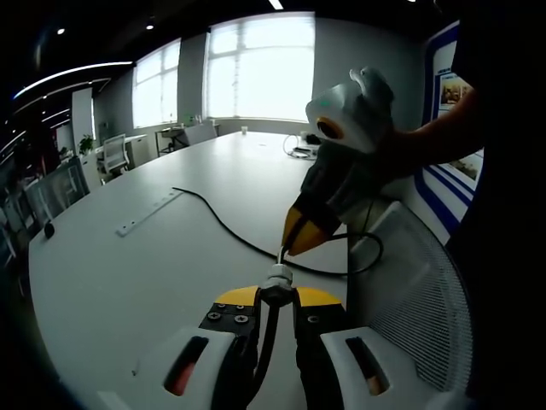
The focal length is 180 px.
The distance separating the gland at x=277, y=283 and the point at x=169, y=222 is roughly 0.46 meters.
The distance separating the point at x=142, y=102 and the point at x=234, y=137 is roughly 3.67 meters.
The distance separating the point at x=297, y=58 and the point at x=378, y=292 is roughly 2.75 meters.
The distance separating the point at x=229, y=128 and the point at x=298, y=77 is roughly 1.33 meters.
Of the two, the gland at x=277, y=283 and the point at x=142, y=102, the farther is the point at x=142, y=102.
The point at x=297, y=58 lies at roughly 1.88 meters from the camera.
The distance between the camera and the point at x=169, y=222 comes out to 0.45 meters.
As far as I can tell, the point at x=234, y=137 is 1.72 meters from the camera.
